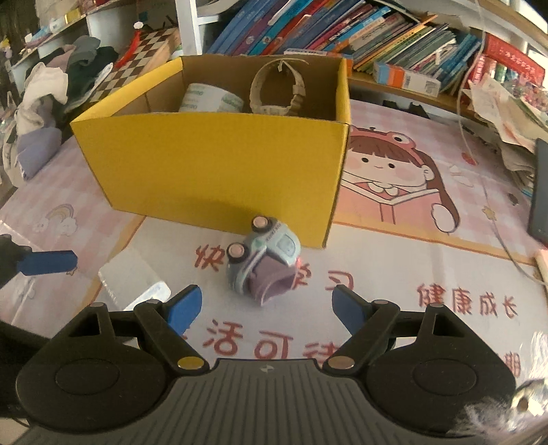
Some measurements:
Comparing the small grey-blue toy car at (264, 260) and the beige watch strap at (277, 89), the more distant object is the beige watch strap.
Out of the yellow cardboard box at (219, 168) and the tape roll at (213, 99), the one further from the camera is the tape roll.
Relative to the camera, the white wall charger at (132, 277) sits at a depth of 0.170m.
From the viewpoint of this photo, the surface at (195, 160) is 0.172m away.
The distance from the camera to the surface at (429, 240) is 0.219m.
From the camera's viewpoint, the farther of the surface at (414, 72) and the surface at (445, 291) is the surface at (414, 72).
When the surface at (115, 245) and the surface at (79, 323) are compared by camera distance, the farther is the surface at (115, 245).
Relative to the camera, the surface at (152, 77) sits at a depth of 0.258m.
